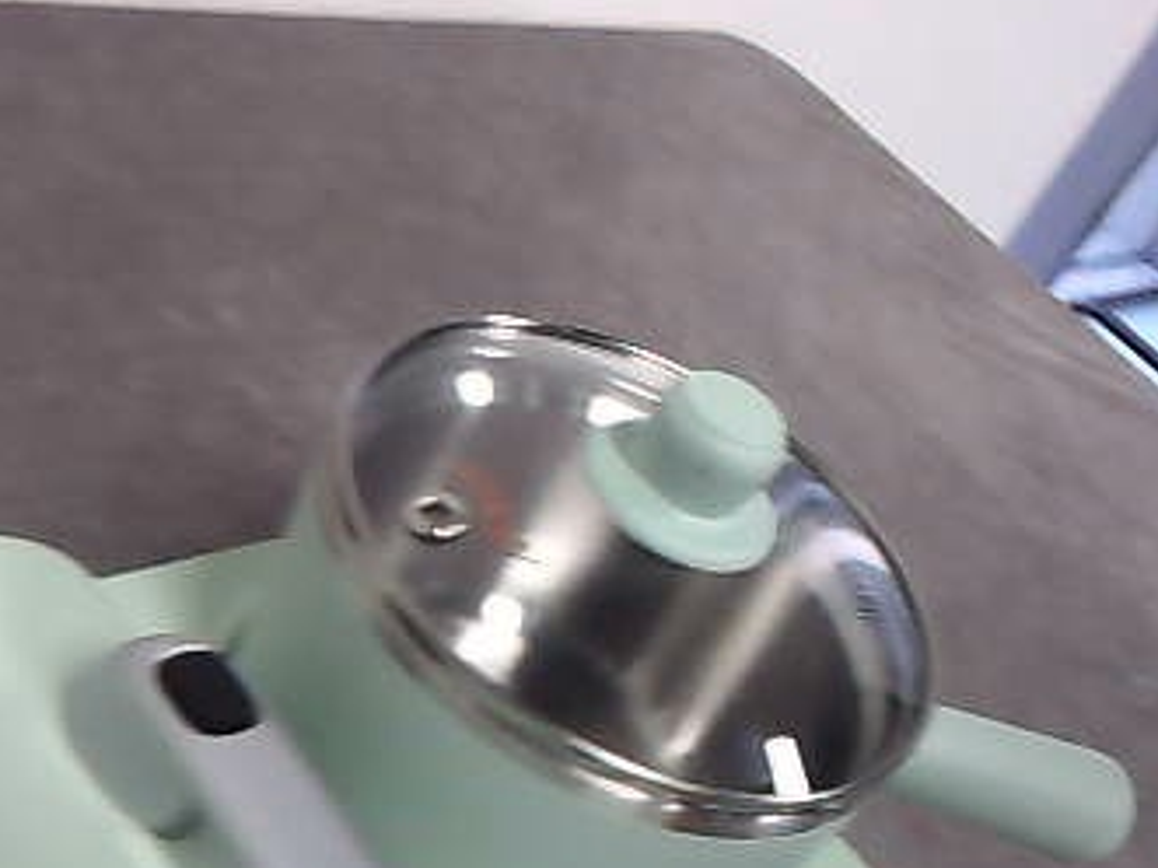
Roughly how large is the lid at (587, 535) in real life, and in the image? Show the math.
Real size: about 15.0 cm
Opposite edges: (362, 385), (906, 748)
Apparent size = sqrt((906 - 362)^2 + (748 - 385)^2) = 654 px
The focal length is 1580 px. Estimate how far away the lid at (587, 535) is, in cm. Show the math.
Depth = focal length * real size / apparent size = 1580 * 15.0 / 654 = 36.2 cm
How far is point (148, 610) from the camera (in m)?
0.417
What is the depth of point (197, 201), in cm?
67.4
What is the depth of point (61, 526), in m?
0.507
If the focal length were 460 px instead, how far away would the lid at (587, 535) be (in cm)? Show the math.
Depth = focal length * real size / apparent size = 460 * 15.0 / 654 = 10.6 cm
